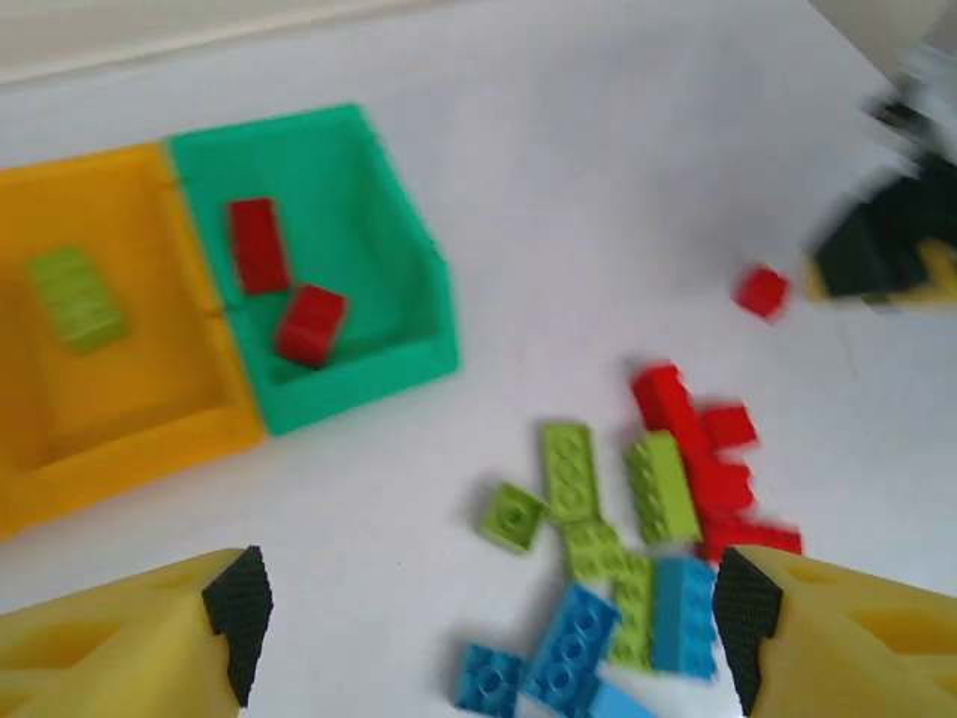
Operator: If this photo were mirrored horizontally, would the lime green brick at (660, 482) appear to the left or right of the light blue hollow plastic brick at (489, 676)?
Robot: Left
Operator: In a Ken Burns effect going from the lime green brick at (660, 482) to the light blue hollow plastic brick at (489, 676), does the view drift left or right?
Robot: Left
